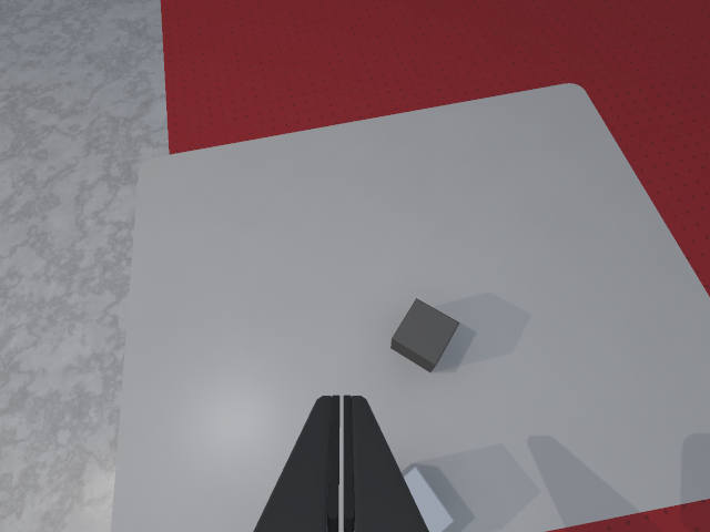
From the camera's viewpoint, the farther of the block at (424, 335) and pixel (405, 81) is pixel (405, 81).
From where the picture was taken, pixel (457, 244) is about 306 millimetres away.
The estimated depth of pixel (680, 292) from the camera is 279 millimetres.
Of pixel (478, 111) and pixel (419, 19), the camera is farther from pixel (419, 19).
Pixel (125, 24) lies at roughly 1708 millimetres from the camera.
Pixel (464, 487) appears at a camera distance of 237 millimetres.
